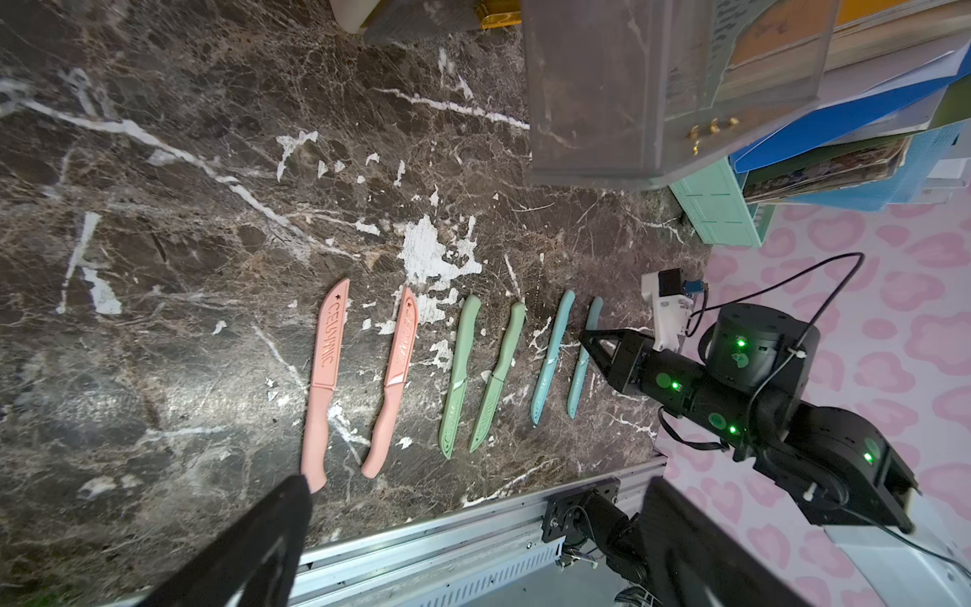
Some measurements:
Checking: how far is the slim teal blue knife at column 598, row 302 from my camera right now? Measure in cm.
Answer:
48.0
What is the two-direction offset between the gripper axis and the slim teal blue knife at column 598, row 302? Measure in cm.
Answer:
right: 17.6, then down: 12.8
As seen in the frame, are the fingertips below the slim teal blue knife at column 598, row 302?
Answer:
yes
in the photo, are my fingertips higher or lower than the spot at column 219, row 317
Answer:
lower
